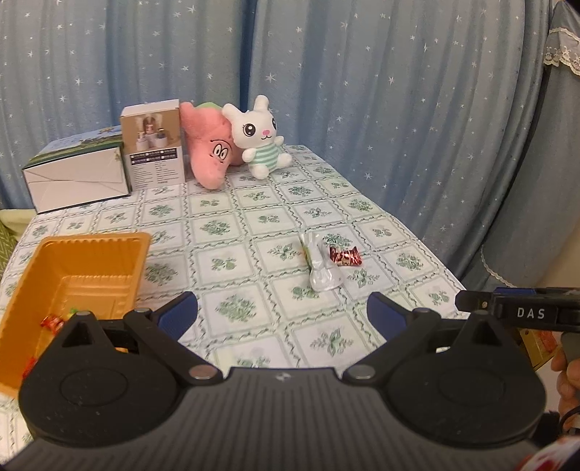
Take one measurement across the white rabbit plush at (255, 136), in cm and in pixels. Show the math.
Actual size ≈ 10.0 cm
Endpoints: (236, 145), (276, 128)
Apparent size = sqrt((276 - 236)^2 + (145 - 128)^2) = 43 px
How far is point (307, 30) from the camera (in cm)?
62.0
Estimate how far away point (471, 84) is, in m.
0.761
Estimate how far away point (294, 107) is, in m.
0.756
